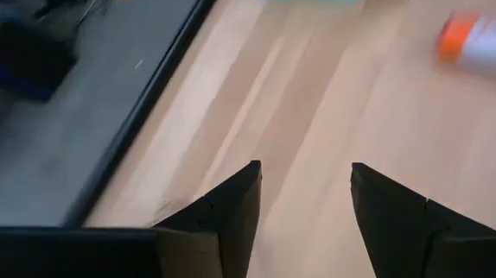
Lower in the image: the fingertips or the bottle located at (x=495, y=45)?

The fingertips

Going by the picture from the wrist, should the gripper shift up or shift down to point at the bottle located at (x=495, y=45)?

Up

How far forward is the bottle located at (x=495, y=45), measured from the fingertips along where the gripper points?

136 mm

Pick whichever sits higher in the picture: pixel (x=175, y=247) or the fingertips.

The fingertips

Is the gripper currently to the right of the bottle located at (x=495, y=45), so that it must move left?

No

